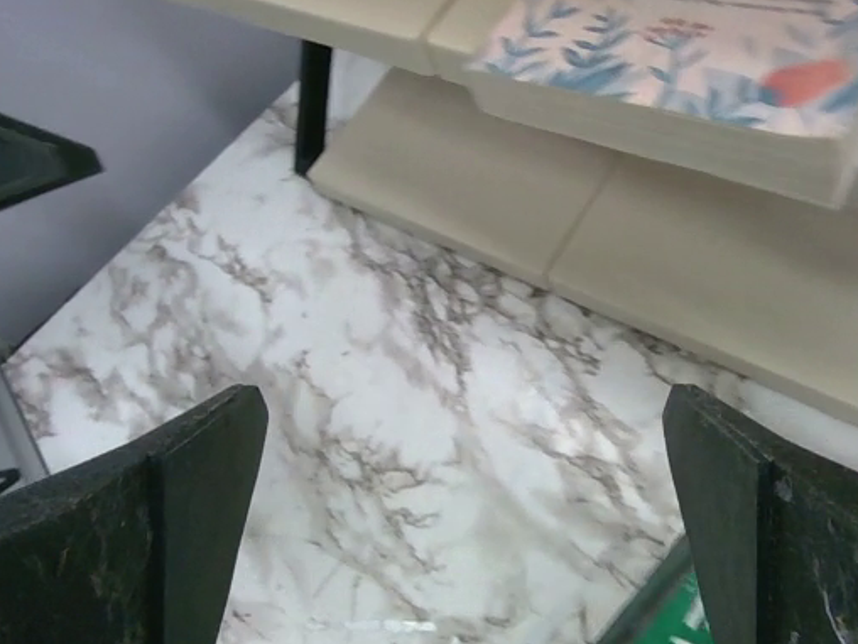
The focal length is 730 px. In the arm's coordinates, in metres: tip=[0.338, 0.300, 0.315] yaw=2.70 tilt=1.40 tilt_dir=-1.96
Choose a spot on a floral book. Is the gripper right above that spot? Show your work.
Floral book: pixel (695, 39)
Spot straight below the gripper: (658, 597)
Offset right in the image ≈ 0.061 m
Offset up in the image ≈ 0.121 m
Image right, in the arm's axes = (cos(yaw), sin(yaw)) = (cos(2.70), sin(2.70)) = (-0.904, 0.427)
Image up, in the arm's axes = (-sin(yaw), cos(yaw)) = (-0.427, -0.904)
Move = offset right × image right + offset up × image up = 0.061 × (-0.904, 0.427) + 0.121 × (-0.427, -0.904) = (-0.107, -0.083) m
Target = tip + move = (0.338, 0.300) + (-0.107, -0.083) = (0.231, 0.217) m
Distance to move = √((-0.107)² + (-0.083)²) = 0.135 m
Lined up (within 0.02 m)? 0.135 ≥ 0.02, so no
